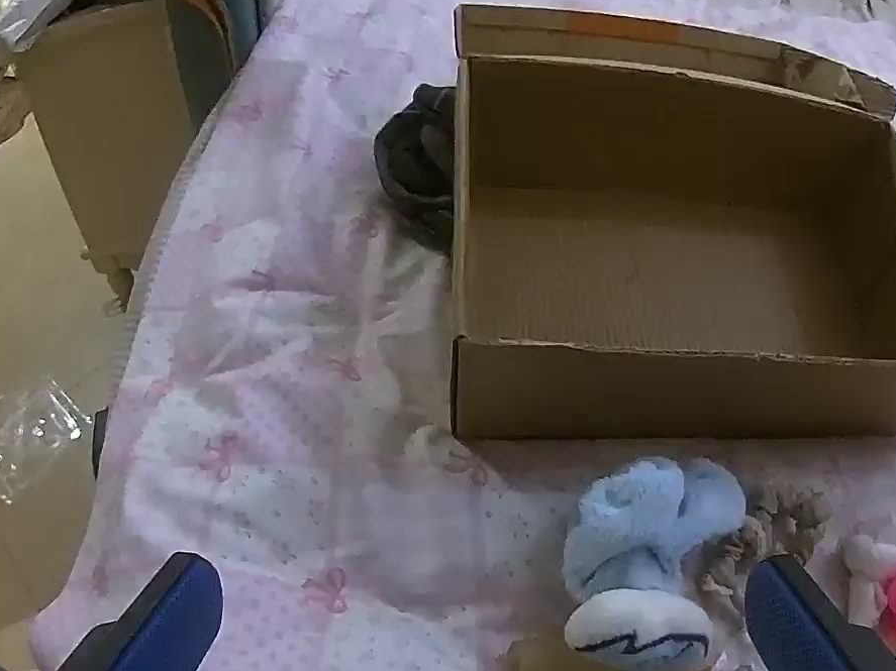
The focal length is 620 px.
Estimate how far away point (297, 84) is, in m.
0.479
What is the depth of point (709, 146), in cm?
35.9
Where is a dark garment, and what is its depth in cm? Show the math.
Position in the image: (416, 160)
Edge pixels: (375, 169), (453, 170)
Size in the image = √((453 - 375)² + (170 - 169)²) = 78 px
Real size ≈ 5.4 cm
Depth = focal length × real size / size in the image = 620 × 5.4 / 78 = 42.9 cm
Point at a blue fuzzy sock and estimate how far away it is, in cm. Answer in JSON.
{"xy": [638, 556], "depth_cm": 21.6}
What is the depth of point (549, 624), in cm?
24.4
